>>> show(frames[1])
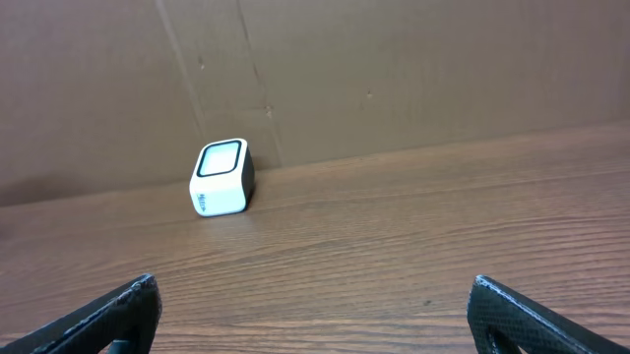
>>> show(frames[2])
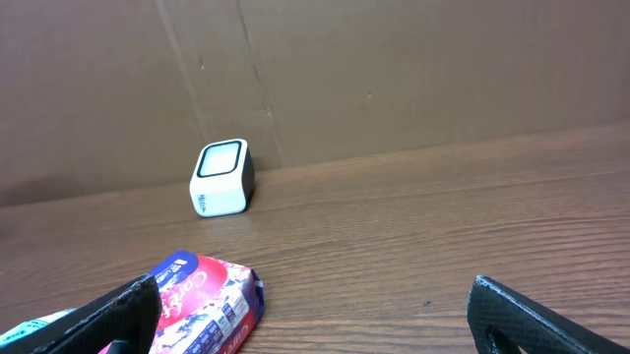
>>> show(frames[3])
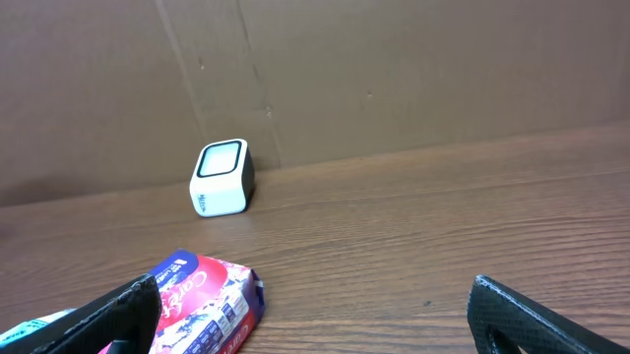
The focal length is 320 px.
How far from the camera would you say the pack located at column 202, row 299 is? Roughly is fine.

around 11 inches

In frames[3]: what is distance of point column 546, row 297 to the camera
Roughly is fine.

around 11 inches

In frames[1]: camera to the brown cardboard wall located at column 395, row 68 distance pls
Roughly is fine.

around 22 inches

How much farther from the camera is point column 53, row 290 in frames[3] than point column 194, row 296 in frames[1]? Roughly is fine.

3 inches

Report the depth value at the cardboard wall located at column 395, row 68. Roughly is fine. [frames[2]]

around 22 inches

